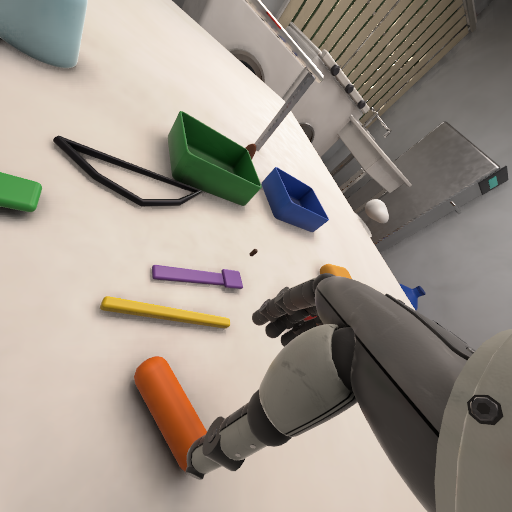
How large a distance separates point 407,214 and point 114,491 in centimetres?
306.8

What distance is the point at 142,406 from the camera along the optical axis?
18.7 centimetres

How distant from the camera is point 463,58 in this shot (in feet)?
9.02

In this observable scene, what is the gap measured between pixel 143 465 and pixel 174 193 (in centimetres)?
30.8

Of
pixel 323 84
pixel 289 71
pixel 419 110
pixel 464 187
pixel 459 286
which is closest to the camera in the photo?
pixel 289 71

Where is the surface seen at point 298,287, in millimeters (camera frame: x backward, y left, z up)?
(-132, -24, -18)

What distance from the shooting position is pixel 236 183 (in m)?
0.40

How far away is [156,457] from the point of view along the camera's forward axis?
175mm

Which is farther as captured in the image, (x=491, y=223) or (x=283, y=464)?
(x=491, y=223)

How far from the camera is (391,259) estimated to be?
2988 mm

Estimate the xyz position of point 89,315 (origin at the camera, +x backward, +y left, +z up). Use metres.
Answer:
(-0.197, 0.141, -0.050)

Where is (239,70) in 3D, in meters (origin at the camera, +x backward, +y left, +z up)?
(-1.148, 0.081, 0.915)

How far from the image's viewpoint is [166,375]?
0.611 ft

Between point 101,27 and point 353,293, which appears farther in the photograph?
point 101,27

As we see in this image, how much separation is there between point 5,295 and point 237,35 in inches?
83.17

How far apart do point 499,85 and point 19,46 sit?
12.895ft

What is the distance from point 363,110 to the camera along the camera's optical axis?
228.4 cm

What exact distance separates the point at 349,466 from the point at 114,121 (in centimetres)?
56.8

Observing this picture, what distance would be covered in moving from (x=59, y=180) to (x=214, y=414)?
285 millimetres

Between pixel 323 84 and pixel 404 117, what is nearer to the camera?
pixel 323 84

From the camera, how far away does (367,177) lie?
3.40 metres

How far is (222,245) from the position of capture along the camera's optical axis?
0.35m

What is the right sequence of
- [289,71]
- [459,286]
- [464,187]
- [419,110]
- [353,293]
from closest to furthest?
[353,293] < [289,71] < [464,187] < [459,286] < [419,110]
